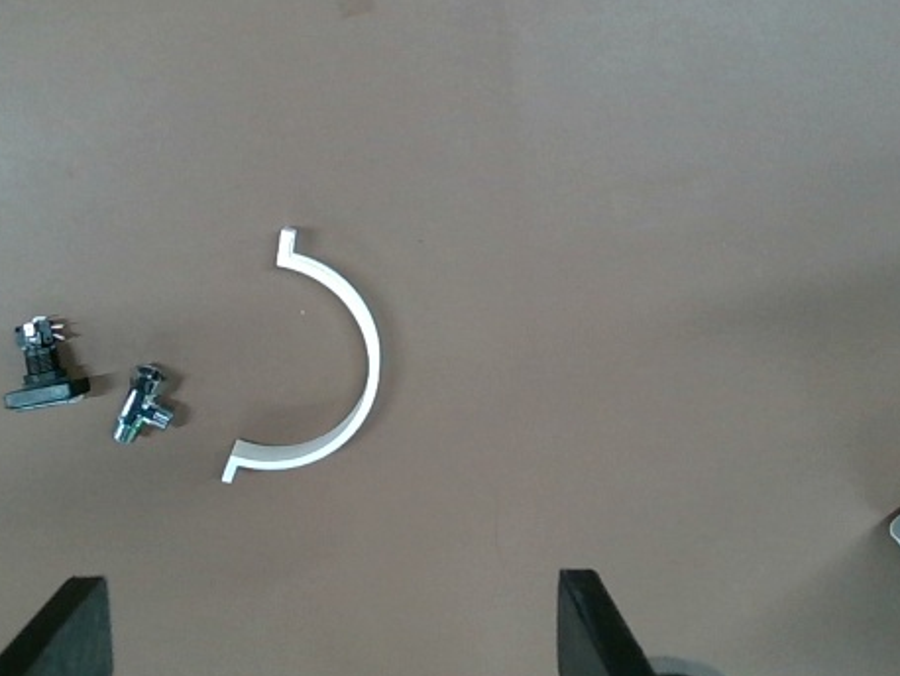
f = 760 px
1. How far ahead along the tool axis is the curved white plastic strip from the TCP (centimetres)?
39.4
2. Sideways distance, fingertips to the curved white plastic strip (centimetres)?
left: 8.5
